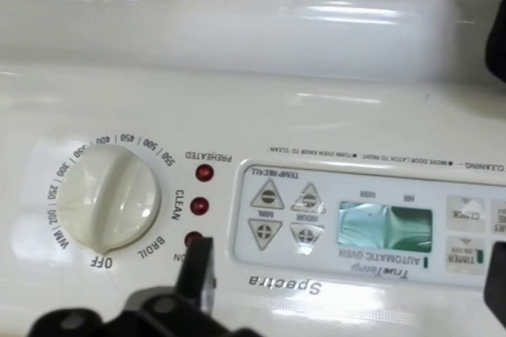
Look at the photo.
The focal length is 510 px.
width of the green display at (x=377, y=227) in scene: 0.02 metres
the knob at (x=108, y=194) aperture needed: 0.05 metres
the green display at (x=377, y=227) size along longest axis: 0.04 metres
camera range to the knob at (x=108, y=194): 0.24 metres
